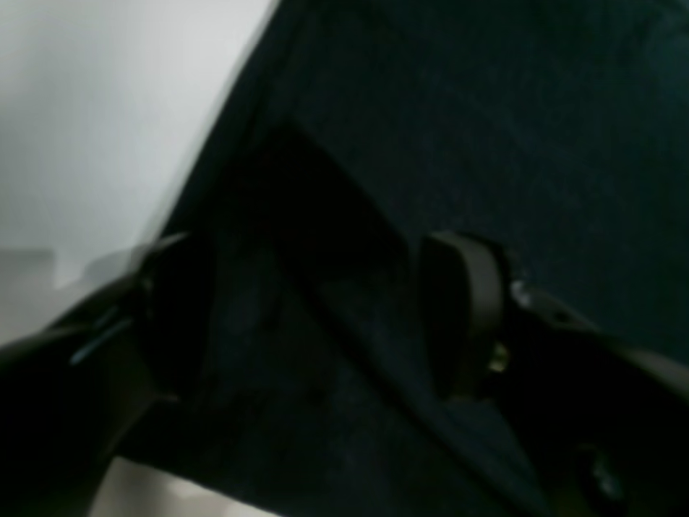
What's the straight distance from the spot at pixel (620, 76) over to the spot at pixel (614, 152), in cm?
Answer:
about 4.0 centimetres
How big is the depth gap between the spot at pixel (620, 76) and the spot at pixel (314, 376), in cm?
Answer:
about 5.1 centimetres
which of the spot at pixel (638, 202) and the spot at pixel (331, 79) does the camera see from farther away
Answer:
the spot at pixel (638, 202)
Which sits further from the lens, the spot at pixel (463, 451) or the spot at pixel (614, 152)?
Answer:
the spot at pixel (614, 152)
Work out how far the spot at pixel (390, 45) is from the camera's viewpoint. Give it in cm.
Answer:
about 17.4 centimetres
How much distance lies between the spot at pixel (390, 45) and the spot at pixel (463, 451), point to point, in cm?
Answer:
about 17.6 centimetres
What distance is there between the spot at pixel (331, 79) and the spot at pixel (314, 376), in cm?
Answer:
about 12.2 centimetres
